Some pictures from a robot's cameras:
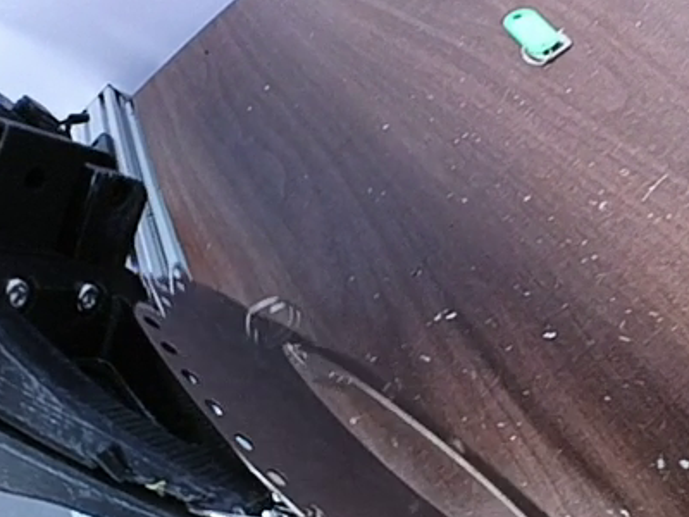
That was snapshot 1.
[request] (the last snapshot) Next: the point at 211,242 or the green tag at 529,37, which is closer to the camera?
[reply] the green tag at 529,37
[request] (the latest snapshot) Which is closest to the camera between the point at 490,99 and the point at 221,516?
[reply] the point at 221,516
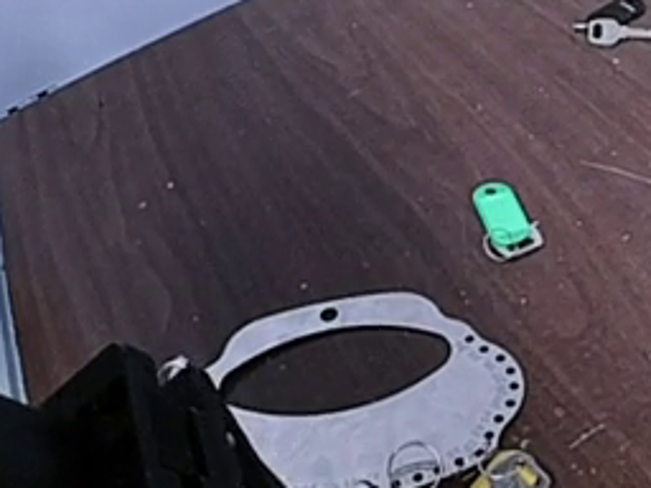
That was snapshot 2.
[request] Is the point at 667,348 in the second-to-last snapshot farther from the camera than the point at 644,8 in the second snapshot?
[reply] nope
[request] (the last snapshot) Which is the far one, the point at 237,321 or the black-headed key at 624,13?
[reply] the black-headed key at 624,13
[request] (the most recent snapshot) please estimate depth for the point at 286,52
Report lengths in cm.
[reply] ~62.8 cm
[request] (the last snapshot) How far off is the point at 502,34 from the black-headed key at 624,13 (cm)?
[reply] ~8.7 cm
